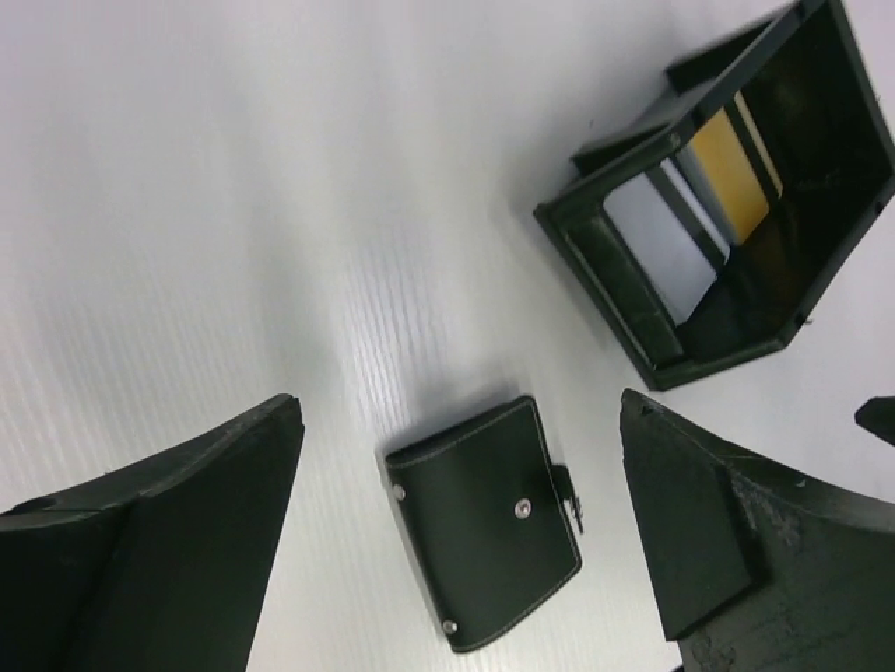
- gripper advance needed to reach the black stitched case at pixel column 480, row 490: 3 centimetres.
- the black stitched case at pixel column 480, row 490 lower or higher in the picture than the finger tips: Lower.
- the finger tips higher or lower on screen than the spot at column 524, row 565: Higher.
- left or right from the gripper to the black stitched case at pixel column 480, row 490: Right.
